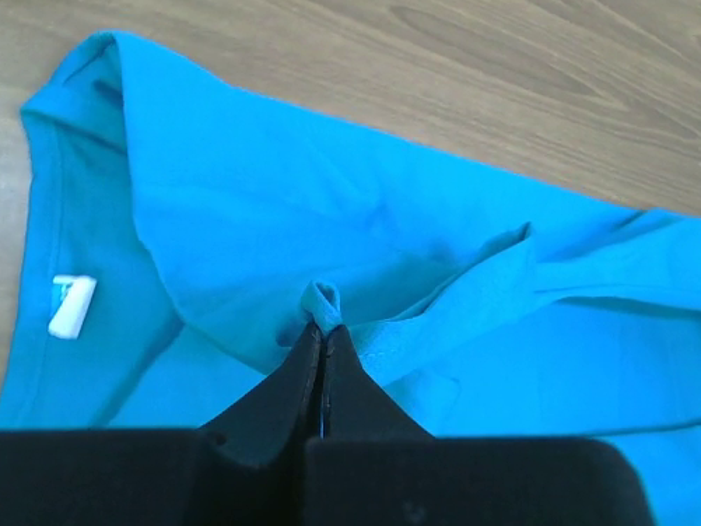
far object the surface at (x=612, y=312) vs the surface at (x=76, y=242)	surface at (x=612, y=312)
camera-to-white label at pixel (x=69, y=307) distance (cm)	22.7
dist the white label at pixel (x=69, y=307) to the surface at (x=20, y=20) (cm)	12.1
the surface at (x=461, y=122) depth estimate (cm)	31.6
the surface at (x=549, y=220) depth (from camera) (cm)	34.0
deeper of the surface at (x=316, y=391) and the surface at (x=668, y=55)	surface at (x=668, y=55)
